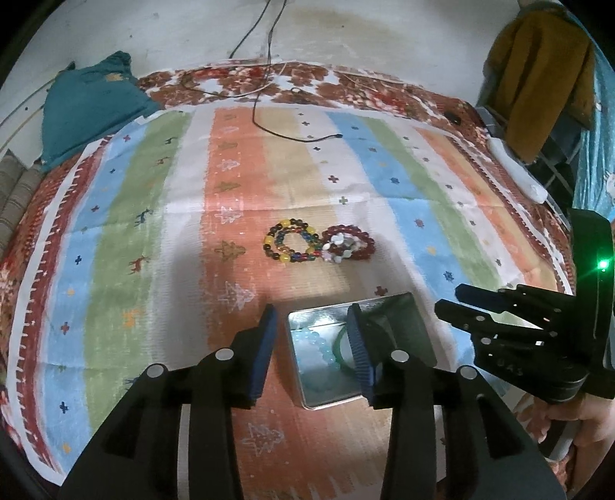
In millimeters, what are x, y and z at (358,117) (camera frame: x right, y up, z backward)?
(145, 423, -638)

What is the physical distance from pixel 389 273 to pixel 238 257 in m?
0.215

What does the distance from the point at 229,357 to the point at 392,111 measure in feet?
3.140

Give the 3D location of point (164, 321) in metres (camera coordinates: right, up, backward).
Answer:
(-0.171, -0.078, -0.229)

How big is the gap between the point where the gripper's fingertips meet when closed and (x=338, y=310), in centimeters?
10.7

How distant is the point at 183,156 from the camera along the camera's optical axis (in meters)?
0.395

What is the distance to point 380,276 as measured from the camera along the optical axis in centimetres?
33.0

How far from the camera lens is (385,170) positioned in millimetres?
484

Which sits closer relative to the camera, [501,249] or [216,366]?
[216,366]

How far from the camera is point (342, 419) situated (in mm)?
208

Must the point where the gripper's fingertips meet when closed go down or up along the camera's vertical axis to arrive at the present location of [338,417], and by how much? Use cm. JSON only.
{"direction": "down", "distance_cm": 14.0}

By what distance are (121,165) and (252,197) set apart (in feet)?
1.087

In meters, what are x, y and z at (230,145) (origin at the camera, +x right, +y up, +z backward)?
(-0.170, 0.226, -0.436)

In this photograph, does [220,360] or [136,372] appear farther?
[136,372]

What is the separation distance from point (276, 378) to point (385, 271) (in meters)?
0.213

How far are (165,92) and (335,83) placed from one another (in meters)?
0.623

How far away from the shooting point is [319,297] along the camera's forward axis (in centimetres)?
29.4

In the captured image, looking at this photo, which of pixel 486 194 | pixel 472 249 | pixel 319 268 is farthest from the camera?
pixel 486 194

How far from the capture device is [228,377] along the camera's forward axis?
67 mm

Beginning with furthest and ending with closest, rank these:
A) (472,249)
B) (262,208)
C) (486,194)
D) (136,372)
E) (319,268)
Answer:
1. (486,194)
2. (472,249)
3. (262,208)
4. (319,268)
5. (136,372)

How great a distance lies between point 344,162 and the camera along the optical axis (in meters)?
0.470

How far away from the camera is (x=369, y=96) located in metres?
0.751

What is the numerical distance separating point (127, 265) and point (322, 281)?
0.278 metres

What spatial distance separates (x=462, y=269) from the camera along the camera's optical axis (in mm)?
370

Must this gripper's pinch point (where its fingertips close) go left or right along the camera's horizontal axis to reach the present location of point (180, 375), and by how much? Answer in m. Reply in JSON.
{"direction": "left", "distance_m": 0.047}

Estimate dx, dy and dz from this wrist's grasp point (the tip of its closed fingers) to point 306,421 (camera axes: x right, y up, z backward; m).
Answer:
(-0.006, -0.140, -0.072)
